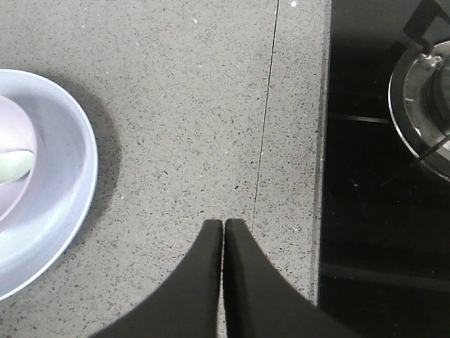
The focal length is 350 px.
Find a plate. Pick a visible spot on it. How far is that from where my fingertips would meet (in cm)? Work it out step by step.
Where the fingertips would meet: pixel (225, 244), depth ≈ 12.0 cm
Plate: pixel (36, 234), depth ≈ 31.0 cm
Forward = object depth - fingertip depth = 31.0 - 12.0 = 19.0 cm
Right of the fingertips ≈ -16.8 cm
Down from the fingertips ≈ 3.7 cm
Distance = √(forward² + right² + down²) = √(19.0² + (-16.8)² + 3.7²) = 25.6 cm
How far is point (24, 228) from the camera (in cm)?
31.1
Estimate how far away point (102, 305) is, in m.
0.29
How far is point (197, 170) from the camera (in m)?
0.34
